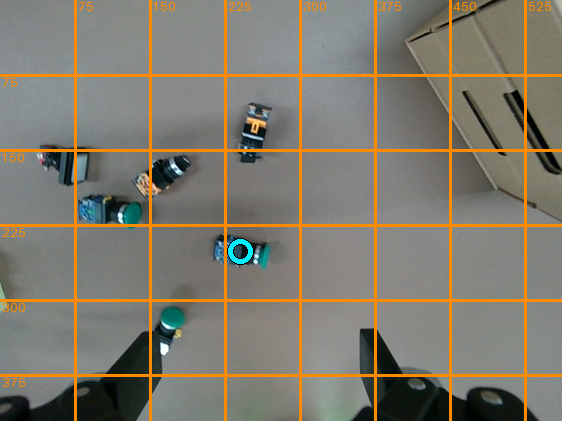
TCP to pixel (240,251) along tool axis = 32.8 cm
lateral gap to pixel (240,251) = 4.7 cm left
